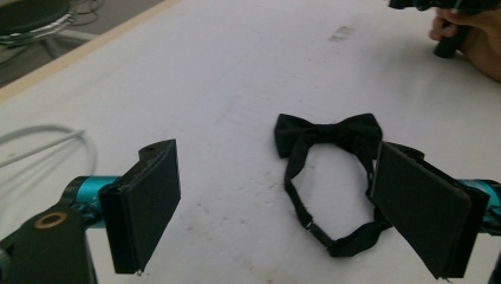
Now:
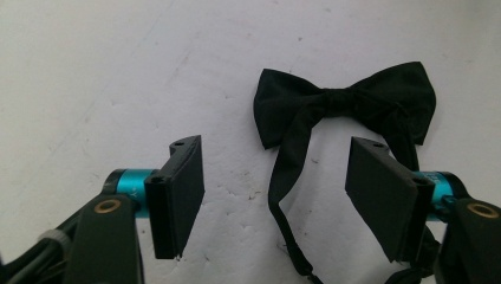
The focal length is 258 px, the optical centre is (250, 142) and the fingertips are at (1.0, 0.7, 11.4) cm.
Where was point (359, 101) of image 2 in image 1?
[337, 131]
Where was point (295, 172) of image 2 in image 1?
[300, 168]
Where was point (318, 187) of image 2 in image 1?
[315, 181]
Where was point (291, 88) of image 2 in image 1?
[296, 124]
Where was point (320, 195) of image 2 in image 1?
[317, 186]
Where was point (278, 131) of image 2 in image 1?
[287, 147]
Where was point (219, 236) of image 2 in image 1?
[250, 208]
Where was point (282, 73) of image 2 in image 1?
[291, 116]
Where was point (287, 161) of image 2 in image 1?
[293, 161]
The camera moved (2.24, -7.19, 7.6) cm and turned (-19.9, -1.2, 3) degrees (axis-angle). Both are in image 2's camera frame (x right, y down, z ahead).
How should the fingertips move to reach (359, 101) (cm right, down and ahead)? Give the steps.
Match in image 1: (337, 131)
Lens distortion: small
Without the rotation = (337, 131) rotated by (19.9, 1.2, -3) degrees = (347, 30)
Shift in y = 30 - 101 = -71 px
Pixels from centre = 30 - 142 = -112 px
Depth = (focal length * move down - pixels from centre * move ahead) / shift = (258 * (-7.19) - (-112) * 7.6) / (-71) = (-1855.02 - (-851.2)) / (-71) = -1003.82 / (-71) = 14.1 cm
Right of the camera = (x - centre x) * depth / focal length = (359 - 250) * 14.1 / 258 = 6.0 cm
Down from the camera = (y - centre y) * depth / focal length = (101 - 142) * 14.1 / 258 = -2.2 cm
From the fingertips = (right, down, depth) - fingertips = (6.0, -2.2, 14.1) - (1.0, 0.7, 11.4) = (5.0, -2.9, 2.7) cm
Between the fingers? no
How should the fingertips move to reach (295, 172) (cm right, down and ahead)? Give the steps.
Match in image 1: (300, 168)
Lens distortion: small
Without the rotation = (300, 168) rotated by (19.9, 1.2, -3) degrees = (306, 74)
Shift in y = 74 - 172 = -98 px
Pixels from centre = 74 - 142 = -68 px
Depth = (focal length * move down - pixels from centre * move ahead) / shift = (258 * (-7.19) - (-68) * 7.6) / (-98) = (-1855.02 - (-516.8)) / (-98) = -1338.22 / (-98) = 13.7 cm
Right of the camera = (x - centre x) * depth / focal length = (295 - 250) * 13.7 / 258 = 2.4 cm
Down from the camera = (y - centre y) * depth / focal length = (172 - 142) * 13.7 / 258 = 1.6 cm
From the fingertips = (right, down, depth) - fingertips = (2.4, 1.6, 13.7) - (1.0, 0.7, 11.4) = (1.4, 0.9, 2.3) cm
Between the fingers? no
